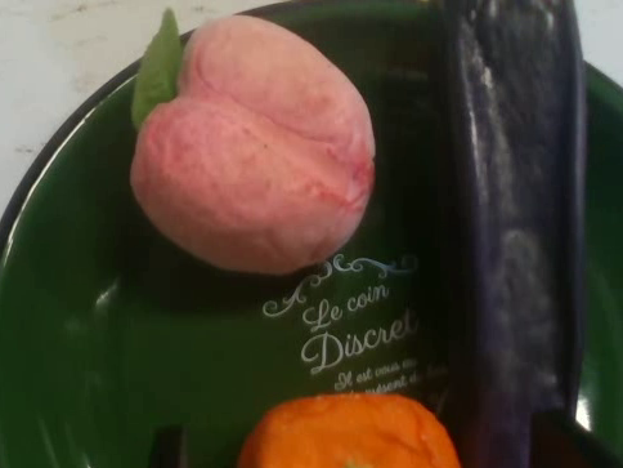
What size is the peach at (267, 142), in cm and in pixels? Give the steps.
Physical size ≈ 6.7 cm
Edges: (203, 260), (318, 51)
Apparent size = √((318 - 203)² + (260 - 51)²) = 239 px
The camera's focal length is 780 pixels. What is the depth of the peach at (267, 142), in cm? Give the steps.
Depth = focal length · physical size / apparent size = 780 · 6.7 / 239 = 21.9 cm
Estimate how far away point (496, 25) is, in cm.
21.3
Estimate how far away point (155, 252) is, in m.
0.26
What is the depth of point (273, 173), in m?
0.21
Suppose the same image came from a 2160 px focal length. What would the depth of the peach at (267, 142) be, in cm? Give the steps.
Depth = focal length · physical size / apparent size = 2160 · 6.7 / 239 = 60.6 cm
